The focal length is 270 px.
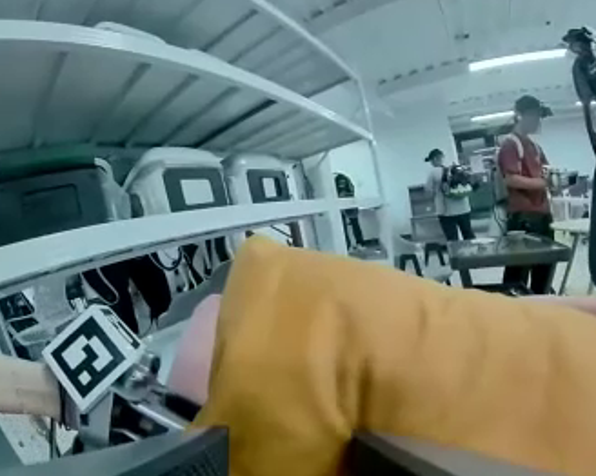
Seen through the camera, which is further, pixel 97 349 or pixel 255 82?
pixel 255 82

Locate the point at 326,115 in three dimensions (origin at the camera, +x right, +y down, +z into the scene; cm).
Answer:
(12.9, -56.8, 125.9)

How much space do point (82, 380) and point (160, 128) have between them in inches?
42.16

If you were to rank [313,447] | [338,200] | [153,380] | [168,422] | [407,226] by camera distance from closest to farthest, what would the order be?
[313,447], [168,422], [153,380], [338,200], [407,226]

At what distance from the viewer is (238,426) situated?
0.100m

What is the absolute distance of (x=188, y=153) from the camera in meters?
0.836

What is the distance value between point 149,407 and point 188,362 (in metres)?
0.148

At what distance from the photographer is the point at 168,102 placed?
0.843m

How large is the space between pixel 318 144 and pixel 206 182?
42.04 inches

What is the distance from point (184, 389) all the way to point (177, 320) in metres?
1.099

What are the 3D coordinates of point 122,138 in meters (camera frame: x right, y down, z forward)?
(-0.679, -0.417, 0.978)

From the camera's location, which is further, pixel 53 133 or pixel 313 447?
pixel 53 133

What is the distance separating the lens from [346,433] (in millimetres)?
95

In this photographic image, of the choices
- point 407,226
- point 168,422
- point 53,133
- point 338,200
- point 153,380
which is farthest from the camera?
point 407,226

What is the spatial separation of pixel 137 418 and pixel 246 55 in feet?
5.218

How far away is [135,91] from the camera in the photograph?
71.2 centimetres

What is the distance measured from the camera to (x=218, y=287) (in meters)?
1.372

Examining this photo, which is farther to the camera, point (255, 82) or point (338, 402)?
point (255, 82)

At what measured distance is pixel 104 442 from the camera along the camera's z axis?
149 millimetres

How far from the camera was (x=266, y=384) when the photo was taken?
106mm

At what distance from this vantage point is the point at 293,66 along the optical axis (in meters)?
1.529

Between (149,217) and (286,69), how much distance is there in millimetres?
1431

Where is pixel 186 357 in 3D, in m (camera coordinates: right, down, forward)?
(-0.152, 0.156, 0.327)
